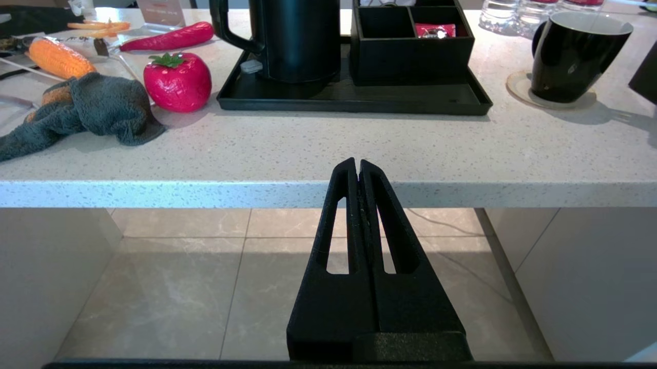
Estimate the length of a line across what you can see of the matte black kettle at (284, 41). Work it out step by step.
True size ≈ 16.4 cm
Endpoints: (227, 41), (339, 41)
Size in the image = 339 − 227 = 112 px
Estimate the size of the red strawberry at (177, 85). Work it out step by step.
True size ≈ 7.1 cm
Endpoints: (177, 53), (177, 111)
Size in the image = 111 − 53 = 58 px
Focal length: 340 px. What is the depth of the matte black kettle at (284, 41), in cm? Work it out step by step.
Depth = focal length × true size ÷ size in the image = 340 × 16.4 ÷ 112 = 49.8 cm
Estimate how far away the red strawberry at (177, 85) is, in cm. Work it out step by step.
Depth = focal length × true size ÷ size in the image = 340 × 7.1 ÷ 58 = 41.6 cm
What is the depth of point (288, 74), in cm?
49.6
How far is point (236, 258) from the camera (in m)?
1.385
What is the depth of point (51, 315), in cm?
111.3
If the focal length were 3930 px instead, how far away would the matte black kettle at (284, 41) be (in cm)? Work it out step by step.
Depth = focal length × true size ÷ size in the image = 3930 × 16.4 ÷ 112 = 575.5 cm
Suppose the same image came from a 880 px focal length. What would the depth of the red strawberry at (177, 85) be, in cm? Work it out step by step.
Depth = focal length × true size ÷ size in the image = 880 × 7.1 ÷ 58 = 107.7 cm
